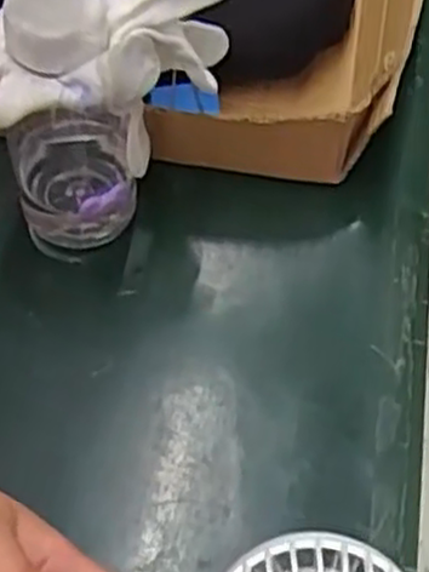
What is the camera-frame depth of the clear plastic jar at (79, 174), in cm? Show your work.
Edge pixels: (71, 110), (71, 258)
True size across the view ≈ 7.9 cm
Apparent size = 258 - 110 = 148 px
Focal length ≈ 870 px
Depth = focal length * true size / apparent size = 870 * 7.9 / 148 = 46.4 cm
